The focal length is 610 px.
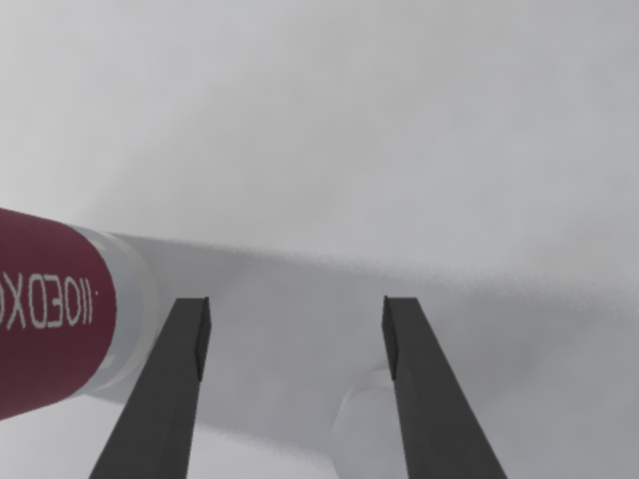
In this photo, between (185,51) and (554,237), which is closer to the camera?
(554,237)

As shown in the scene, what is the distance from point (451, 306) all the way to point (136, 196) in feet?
0.396

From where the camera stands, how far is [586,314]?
0.667ft

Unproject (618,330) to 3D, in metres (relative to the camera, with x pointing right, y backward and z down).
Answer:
(0.097, -0.202, 0.030)

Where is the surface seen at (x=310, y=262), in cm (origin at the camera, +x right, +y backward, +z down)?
(-0.3, -21.4, 0.8)

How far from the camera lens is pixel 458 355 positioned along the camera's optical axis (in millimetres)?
206

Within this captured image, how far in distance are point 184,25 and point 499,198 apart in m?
0.133

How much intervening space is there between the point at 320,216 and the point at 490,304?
0.065 m

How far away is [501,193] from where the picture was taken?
0.210 metres

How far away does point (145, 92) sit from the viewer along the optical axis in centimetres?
22.7

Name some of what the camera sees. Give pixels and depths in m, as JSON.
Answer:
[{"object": "cylinder", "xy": [369, 431], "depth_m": 0.167}]

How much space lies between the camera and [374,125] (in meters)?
0.217

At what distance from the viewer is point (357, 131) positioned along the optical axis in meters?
0.217

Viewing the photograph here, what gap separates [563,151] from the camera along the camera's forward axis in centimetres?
20.9

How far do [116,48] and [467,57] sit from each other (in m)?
0.131

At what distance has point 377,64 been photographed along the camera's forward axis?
0.219 m
